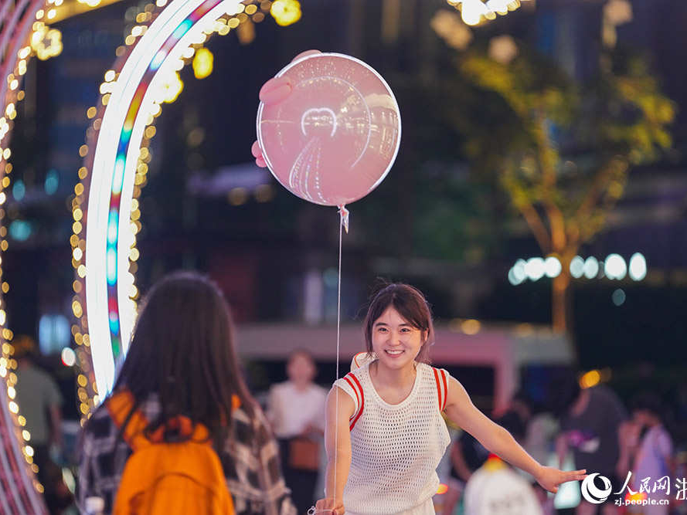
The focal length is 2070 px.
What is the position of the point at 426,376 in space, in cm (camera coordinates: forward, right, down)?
(714, 29, 41)

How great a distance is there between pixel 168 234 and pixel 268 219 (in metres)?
3.12

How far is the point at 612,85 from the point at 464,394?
2018 cm

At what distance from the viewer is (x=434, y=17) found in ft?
96.2

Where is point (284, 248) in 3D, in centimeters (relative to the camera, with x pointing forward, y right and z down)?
(3592, -102, -16)

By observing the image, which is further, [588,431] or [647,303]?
[647,303]

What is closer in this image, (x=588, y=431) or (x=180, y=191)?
(x=588, y=431)

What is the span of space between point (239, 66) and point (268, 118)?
1199 inches

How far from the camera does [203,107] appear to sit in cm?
3783

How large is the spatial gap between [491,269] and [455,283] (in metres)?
1.37

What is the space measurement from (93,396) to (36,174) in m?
26.6

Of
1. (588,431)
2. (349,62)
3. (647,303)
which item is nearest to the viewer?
(349,62)

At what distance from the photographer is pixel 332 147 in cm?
831

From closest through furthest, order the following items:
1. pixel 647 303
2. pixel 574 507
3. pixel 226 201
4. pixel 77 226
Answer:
pixel 77 226
pixel 574 507
pixel 647 303
pixel 226 201

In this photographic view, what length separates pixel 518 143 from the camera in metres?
27.8

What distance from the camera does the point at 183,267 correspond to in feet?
112

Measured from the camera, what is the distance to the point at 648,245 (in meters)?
35.0

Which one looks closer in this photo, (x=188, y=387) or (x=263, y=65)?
(x=188, y=387)

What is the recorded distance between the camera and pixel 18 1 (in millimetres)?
9653

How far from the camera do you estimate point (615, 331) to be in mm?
31532

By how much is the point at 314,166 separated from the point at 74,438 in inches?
512

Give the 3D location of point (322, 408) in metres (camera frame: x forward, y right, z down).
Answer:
(14.03, -0.14, 1.02)

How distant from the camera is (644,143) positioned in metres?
27.5
